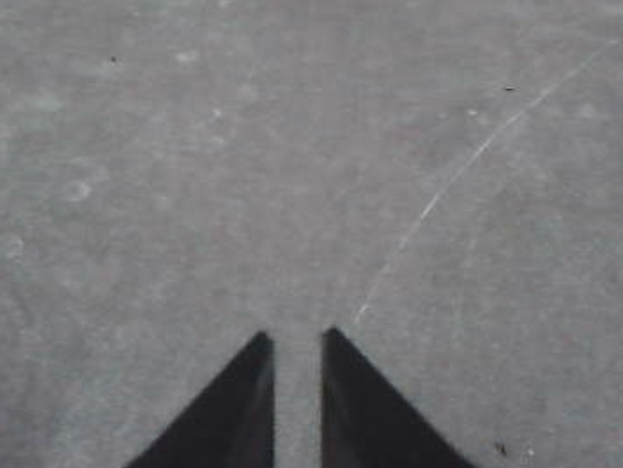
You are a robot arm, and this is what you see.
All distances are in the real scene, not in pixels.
From pixel column 25, row 64 to pixel column 138, row 59 it is 6.1 centimetres.
The estimated depth of pixel column 138, row 59 from the camera is 44.5 centimetres.
The photo places pixel column 602, row 351 at a depth of 30.2 centimetres.
Pixel column 199, row 163 appears at a camera distance of 36.9 centimetres.
In the real scene, pixel column 538, row 117 and pixel column 602, row 351 are separated by 17.7 centimetres, point to point.
The direct distance between pixel column 213, row 75 and pixel column 482, row 156 works out to 15.4 centimetres.
The camera's distance to pixel column 25, row 64 comes out to 42.6 centimetres.
